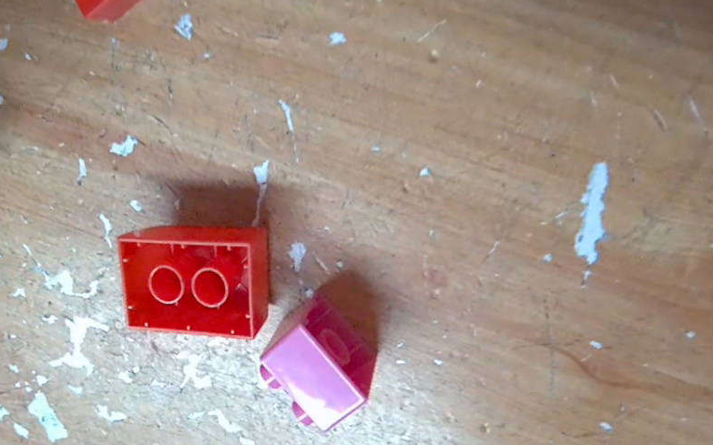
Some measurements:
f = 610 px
Say the depth of the spot at pixel x=180, y=75.
Approximately 209 millimeters.
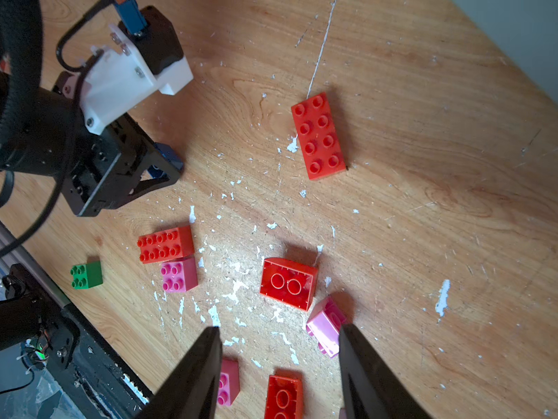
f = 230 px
Say the depth of the spot at pixel x=369, y=88.
Approximately 200 millimeters.
